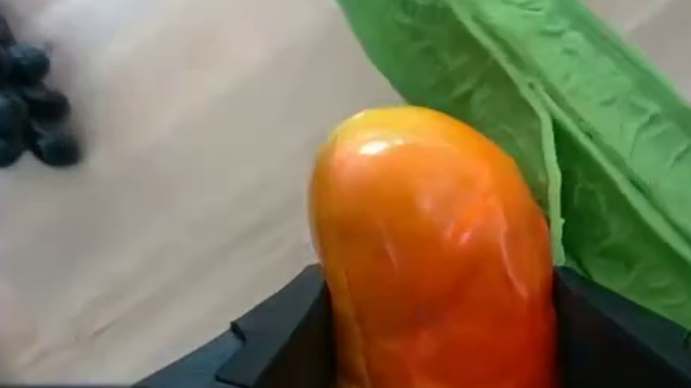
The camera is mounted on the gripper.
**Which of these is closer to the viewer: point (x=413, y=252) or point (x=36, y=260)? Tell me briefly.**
Pretty sure it's point (x=413, y=252).

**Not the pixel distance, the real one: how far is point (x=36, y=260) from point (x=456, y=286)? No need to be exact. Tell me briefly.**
They're about 25 cm apart.

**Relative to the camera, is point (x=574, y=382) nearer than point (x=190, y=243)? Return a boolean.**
true

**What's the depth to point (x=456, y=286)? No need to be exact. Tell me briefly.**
The camera is 8 cm from point (x=456, y=286).

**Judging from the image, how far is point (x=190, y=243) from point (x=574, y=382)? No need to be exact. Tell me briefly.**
~20 cm

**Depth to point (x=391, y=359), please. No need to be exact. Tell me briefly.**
Approximately 9 cm.

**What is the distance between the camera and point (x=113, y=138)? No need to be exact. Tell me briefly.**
I'd estimate 26 cm.

